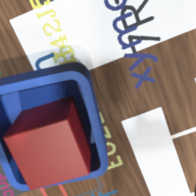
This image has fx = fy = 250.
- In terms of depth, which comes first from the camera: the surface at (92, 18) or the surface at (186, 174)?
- the surface at (92, 18)
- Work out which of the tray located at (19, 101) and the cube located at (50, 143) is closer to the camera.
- the cube
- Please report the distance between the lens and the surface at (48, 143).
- ~190 millimetres
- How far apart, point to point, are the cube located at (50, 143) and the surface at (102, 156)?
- ~53 millimetres
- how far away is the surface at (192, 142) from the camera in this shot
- ~255 millimetres
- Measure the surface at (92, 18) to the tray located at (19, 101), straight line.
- ~101 millimetres
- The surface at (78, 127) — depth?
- ~212 millimetres
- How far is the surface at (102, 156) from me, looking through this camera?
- ~221 millimetres
